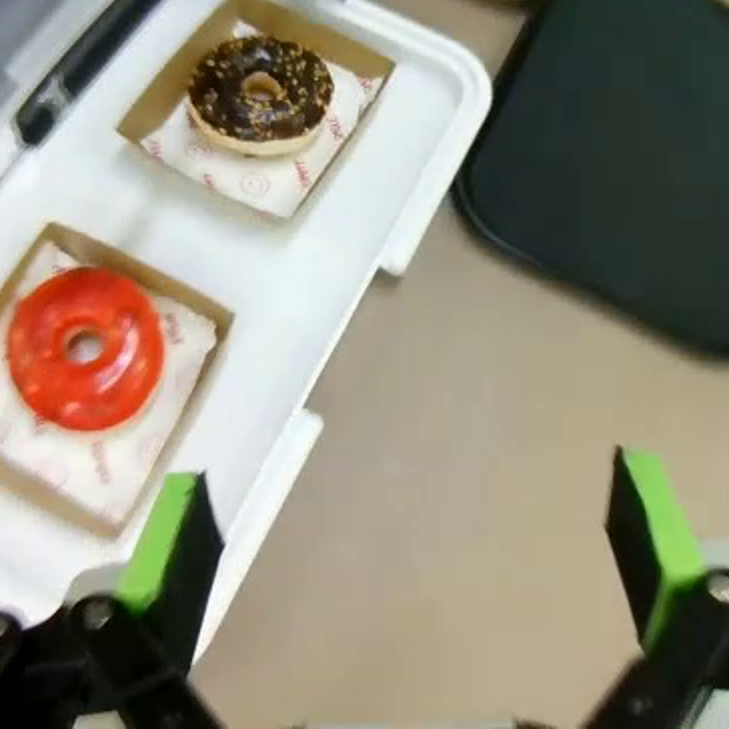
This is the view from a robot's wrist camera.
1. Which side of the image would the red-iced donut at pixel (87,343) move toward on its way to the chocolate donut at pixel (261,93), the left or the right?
Right.
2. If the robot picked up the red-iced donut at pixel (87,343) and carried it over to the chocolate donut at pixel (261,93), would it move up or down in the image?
Up.
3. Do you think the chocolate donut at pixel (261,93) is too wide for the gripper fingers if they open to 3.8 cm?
Yes.
